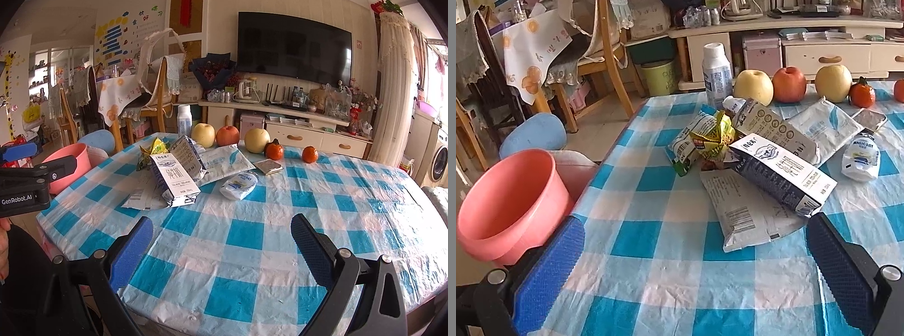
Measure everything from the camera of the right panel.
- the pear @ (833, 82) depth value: 48 cm
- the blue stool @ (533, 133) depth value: 68 cm
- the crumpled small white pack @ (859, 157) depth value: 34 cm
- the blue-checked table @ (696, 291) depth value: 24 cm
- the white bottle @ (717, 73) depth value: 51 cm
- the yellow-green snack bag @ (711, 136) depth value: 37 cm
